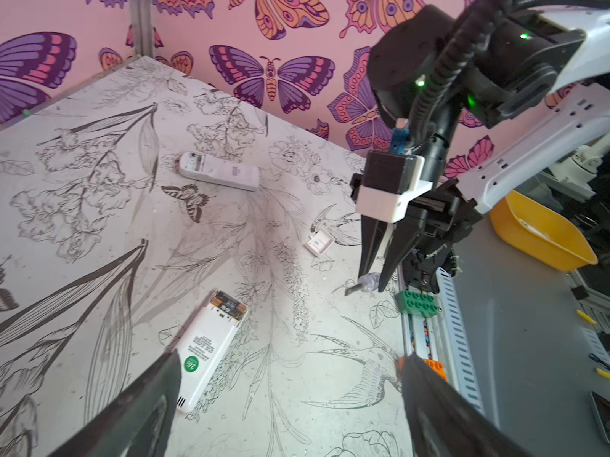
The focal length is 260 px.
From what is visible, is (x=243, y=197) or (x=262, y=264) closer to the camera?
(x=262, y=264)

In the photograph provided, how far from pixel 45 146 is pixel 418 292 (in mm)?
682

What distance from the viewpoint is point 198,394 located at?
0.274 meters

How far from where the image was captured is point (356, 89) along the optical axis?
664mm

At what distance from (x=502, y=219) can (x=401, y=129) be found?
65.8cm

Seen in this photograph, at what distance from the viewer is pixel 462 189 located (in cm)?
44.5

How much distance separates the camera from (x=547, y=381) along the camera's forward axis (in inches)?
19.56

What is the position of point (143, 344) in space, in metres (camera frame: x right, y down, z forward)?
(-0.190, 0.128, 0.294)

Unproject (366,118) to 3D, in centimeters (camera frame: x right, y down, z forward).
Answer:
(16.7, -28.4, 71.1)

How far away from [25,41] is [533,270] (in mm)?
1157

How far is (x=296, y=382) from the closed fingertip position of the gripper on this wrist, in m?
0.275

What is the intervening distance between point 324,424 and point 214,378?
0.144 m

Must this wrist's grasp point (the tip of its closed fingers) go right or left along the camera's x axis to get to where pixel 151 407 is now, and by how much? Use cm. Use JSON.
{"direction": "left", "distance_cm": 3.9}

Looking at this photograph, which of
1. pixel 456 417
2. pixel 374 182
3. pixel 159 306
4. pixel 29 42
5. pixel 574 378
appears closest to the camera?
pixel 456 417

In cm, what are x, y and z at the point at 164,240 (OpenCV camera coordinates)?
(-21.1, 1.7, 37.2)

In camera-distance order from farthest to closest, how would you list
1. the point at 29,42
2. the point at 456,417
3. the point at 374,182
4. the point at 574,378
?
the point at 574,378 > the point at 29,42 > the point at 374,182 > the point at 456,417

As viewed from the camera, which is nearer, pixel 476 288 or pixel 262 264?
pixel 262 264

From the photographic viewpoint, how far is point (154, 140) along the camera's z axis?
0.477 meters

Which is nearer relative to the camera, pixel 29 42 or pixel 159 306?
pixel 159 306

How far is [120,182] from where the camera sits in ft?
1.309

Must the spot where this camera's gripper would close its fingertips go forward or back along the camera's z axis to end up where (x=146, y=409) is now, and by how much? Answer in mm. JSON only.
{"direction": "back", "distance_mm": 23}

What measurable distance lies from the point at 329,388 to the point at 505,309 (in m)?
0.446

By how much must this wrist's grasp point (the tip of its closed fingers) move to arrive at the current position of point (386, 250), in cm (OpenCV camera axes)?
(8.8, -2.8, 17.3)

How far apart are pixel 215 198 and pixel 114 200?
150mm

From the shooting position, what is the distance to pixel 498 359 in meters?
0.482

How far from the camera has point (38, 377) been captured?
0.244 metres

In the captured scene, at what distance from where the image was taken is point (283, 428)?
0.302m
